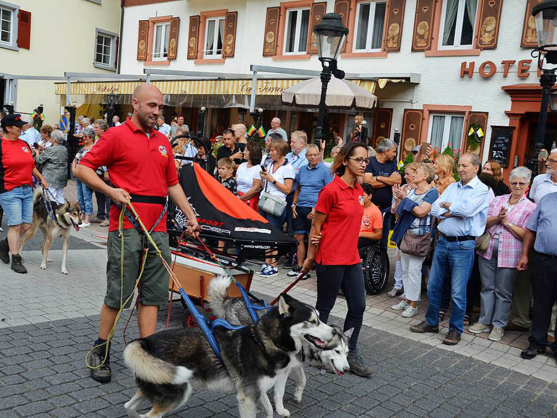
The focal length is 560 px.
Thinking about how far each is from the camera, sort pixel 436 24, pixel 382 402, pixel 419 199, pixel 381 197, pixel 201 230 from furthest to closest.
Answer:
1. pixel 436 24
2. pixel 381 197
3. pixel 419 199
4. pixel 201 230
5. pixel 382 402

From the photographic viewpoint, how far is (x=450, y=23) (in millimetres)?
15703

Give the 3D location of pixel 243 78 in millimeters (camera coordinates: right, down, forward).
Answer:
(-1066, -3973, 17078)

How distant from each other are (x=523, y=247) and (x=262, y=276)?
12.9ft

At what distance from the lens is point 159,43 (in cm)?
2505

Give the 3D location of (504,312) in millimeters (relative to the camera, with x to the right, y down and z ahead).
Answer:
(2754, 1256, 6852)

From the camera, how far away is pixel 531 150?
48.3 ft

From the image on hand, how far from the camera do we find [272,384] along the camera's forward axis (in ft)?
13.0

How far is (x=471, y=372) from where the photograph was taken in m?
5.65

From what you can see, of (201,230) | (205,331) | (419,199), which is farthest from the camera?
(419,199)

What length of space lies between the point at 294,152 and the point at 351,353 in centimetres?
529

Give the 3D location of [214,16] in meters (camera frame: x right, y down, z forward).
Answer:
(-2.57, -7.67, 22.42)

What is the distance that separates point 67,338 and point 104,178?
6224 millimetres

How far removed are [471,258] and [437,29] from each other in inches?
440

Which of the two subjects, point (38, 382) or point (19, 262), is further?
point (19, 262)

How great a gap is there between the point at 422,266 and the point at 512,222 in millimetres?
1639

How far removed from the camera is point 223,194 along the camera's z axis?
629 cm

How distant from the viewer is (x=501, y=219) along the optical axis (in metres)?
6.71

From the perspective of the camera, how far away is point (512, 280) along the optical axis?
22.3ft

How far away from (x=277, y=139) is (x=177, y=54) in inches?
636

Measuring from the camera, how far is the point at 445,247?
21.3ft

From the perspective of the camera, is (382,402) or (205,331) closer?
(205,331)

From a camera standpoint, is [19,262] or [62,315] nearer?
[62,315]
